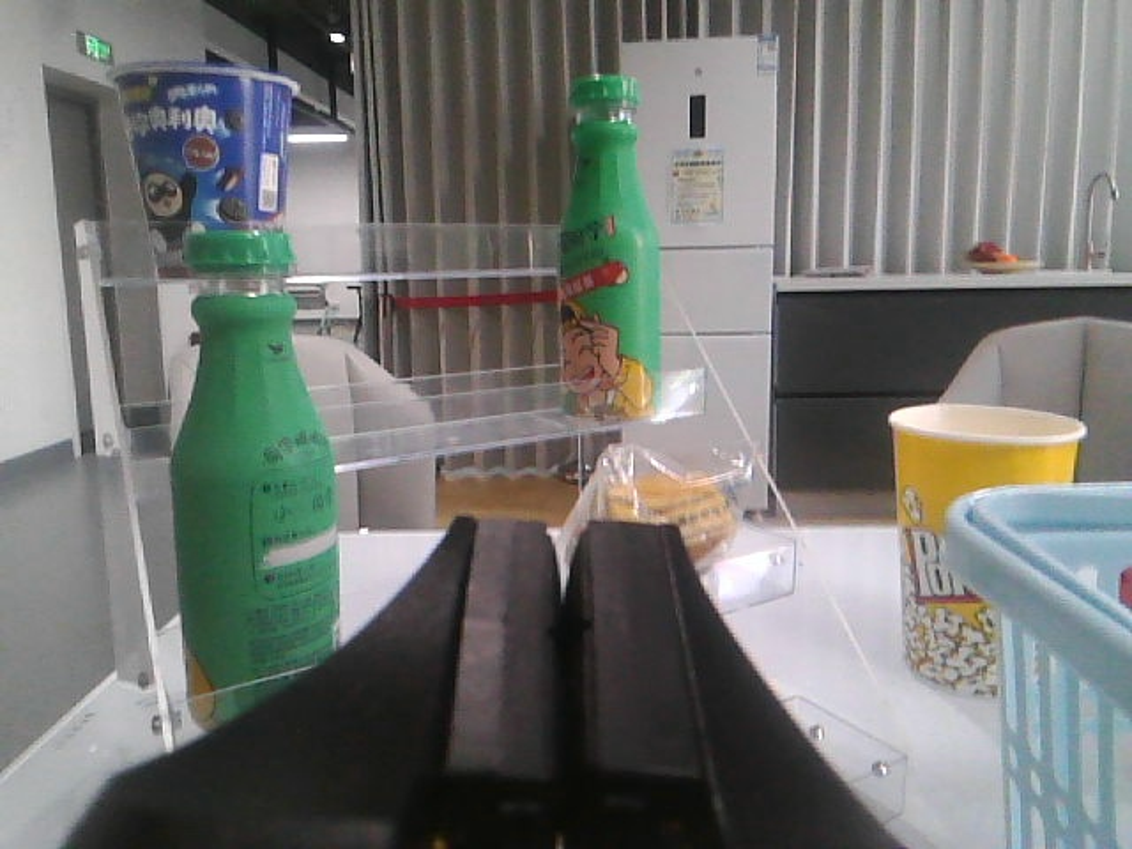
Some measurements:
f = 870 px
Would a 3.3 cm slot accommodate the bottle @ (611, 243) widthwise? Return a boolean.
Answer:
False
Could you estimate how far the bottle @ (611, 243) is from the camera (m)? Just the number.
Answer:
0.519
